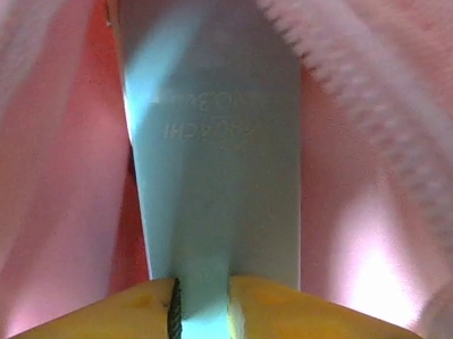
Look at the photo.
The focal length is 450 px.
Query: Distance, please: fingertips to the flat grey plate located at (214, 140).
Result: About 3.3 cm straight-line.
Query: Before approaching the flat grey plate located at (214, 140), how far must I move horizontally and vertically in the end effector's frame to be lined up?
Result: You'd move 0.2 cm right and 3.1 cm up.
